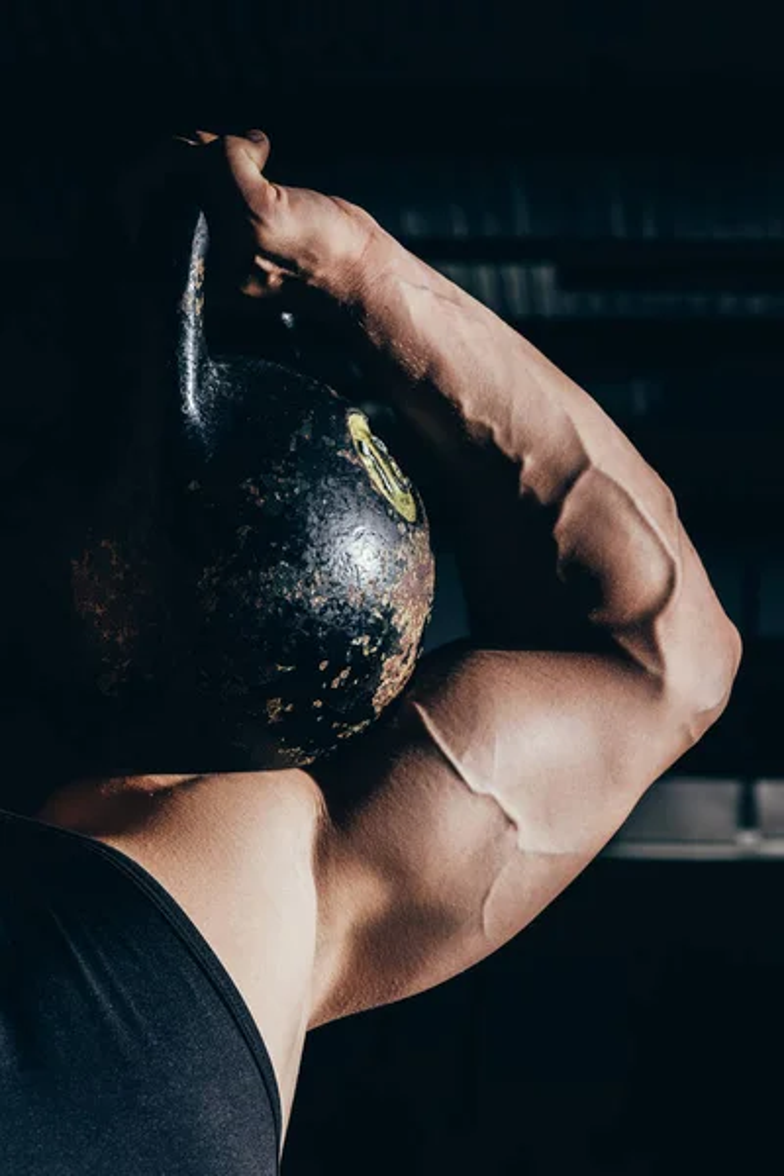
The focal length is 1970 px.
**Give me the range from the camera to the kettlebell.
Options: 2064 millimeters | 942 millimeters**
942 millimeters

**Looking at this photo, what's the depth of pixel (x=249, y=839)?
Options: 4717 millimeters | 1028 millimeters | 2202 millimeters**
1028 millimeters

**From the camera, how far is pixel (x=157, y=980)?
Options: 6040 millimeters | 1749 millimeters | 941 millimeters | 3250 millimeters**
941 millimeters

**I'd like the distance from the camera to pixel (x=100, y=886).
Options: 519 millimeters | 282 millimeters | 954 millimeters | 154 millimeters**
954 millimeters

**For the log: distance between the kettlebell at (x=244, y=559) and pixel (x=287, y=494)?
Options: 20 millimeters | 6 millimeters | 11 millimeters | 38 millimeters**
38 millimeters

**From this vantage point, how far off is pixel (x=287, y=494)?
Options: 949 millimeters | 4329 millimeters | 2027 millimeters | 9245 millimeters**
949 millimeters

